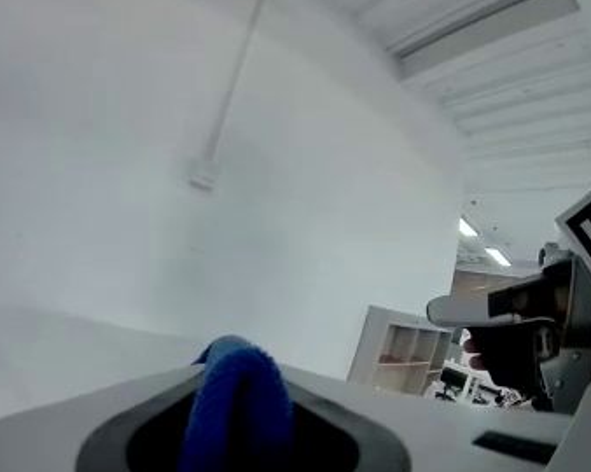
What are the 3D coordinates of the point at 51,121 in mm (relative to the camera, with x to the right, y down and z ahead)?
(-730, -366, 554)

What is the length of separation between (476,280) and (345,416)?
5716 mm

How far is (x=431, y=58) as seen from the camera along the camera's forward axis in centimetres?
136.6

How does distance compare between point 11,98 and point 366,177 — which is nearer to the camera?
point 11,98

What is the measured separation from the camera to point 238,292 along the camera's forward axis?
0.96m

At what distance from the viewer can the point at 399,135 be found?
4.951ft

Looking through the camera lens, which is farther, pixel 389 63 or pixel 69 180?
pixel 389 63

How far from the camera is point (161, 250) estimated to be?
0.79m

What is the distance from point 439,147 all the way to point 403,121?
46.6 centimetres

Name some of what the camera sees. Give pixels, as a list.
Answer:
- blue cloth [238,411]

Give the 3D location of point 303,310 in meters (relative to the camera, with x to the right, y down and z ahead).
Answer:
(0.040, 0.325, 1.149)

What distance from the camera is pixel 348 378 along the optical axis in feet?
4.43

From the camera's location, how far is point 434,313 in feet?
0.77

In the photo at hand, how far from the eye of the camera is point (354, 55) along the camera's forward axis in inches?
51.19

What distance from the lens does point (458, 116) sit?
191.0 cm

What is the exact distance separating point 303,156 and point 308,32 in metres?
0.66

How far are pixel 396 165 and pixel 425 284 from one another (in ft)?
2.66
